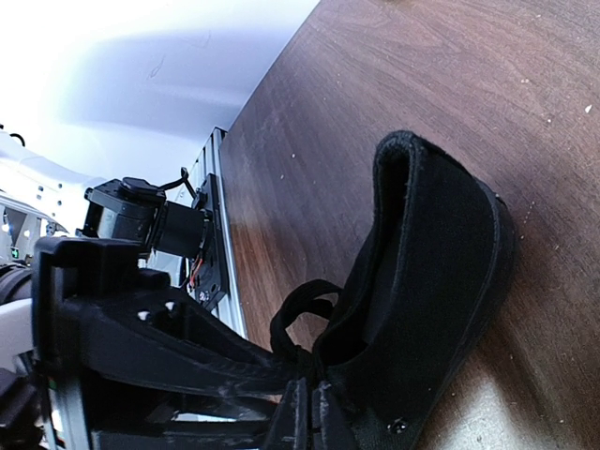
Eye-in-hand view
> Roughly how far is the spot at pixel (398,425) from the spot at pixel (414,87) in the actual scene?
19.3cm
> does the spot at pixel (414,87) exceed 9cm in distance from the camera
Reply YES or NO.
YES
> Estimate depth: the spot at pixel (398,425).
9.5cm
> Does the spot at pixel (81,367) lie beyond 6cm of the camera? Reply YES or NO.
YES
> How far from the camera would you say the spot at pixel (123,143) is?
51.0cm
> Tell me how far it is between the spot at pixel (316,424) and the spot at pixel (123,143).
58.9cm
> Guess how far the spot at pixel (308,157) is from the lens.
26.8cm
